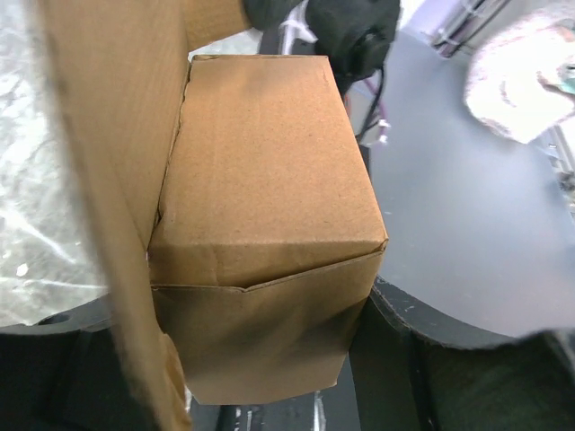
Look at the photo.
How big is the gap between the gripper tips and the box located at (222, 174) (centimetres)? 6.3
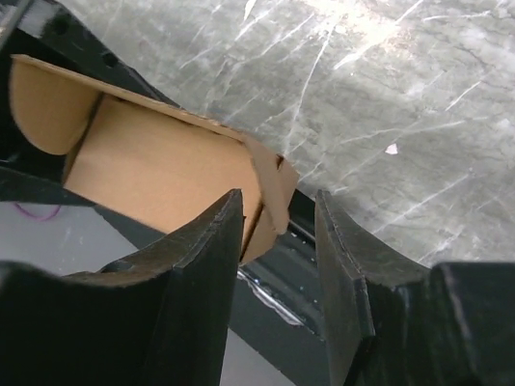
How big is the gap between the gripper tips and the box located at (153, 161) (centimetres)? 8.5
